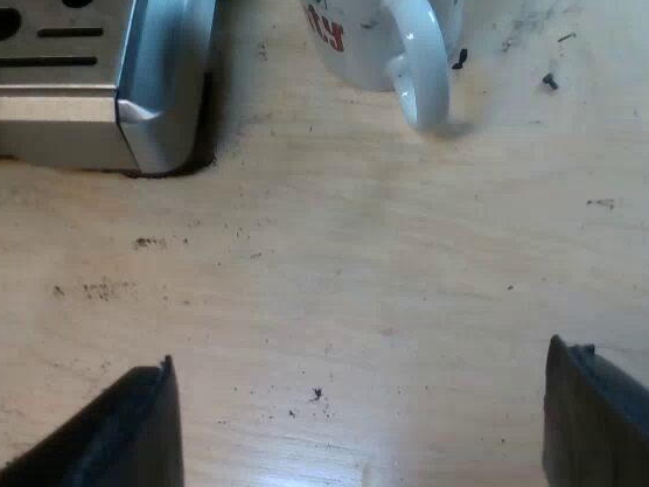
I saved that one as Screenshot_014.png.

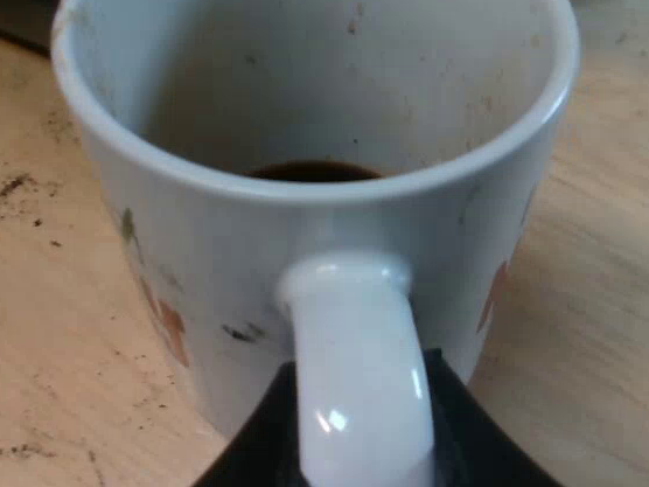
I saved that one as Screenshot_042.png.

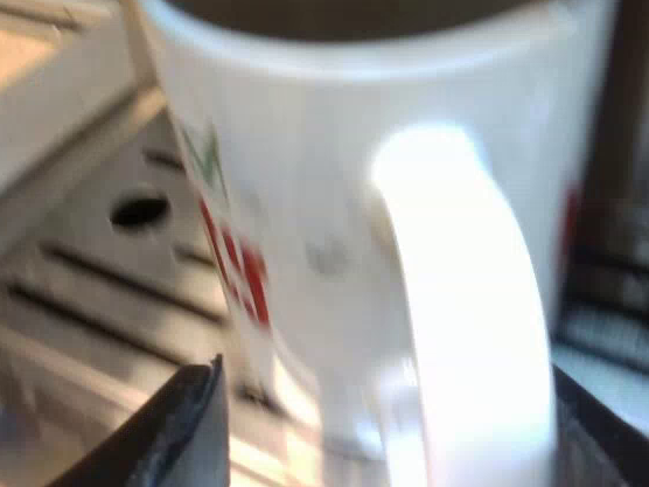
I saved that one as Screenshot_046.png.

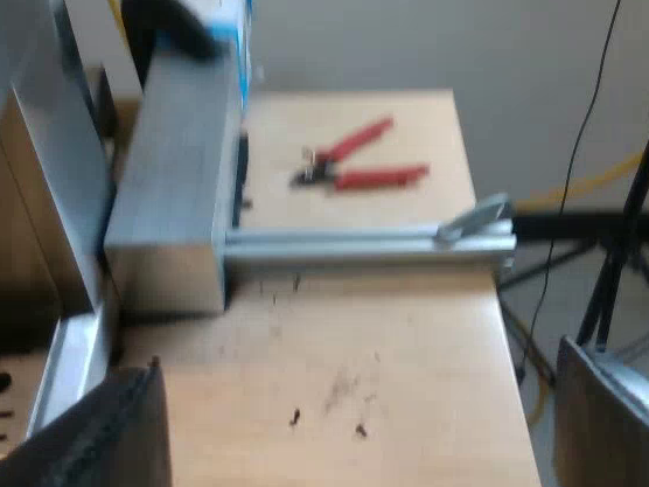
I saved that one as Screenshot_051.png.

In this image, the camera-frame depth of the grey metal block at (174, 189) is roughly 0.560 m.
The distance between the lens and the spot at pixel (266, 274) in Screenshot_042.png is 0.100 m.
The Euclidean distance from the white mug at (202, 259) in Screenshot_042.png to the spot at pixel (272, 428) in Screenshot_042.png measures 0.033 m.
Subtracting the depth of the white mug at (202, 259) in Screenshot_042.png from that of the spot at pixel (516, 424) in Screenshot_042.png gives 0.167 m.
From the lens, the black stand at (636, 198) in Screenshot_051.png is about 1.025 m away.
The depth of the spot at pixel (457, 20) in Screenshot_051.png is 1.265 m.
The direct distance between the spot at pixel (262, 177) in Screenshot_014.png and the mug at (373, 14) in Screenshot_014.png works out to 0.105 m.
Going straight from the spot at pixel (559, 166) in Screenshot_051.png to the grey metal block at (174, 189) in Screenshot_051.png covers 1.137 m.
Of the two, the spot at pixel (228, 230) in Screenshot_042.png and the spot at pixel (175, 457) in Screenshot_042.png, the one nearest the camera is the spot at pixel (228, 230) in Screenshot_042.png.
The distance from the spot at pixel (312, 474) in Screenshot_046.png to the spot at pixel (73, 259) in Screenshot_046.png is 0.105 m.
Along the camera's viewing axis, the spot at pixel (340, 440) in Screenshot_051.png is 0.498 m out.
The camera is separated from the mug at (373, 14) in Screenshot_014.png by 0.322 m.
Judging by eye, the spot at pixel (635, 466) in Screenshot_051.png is 0.090 m from the camera.
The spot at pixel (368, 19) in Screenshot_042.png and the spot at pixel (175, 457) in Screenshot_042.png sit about 0.186 m from each other.
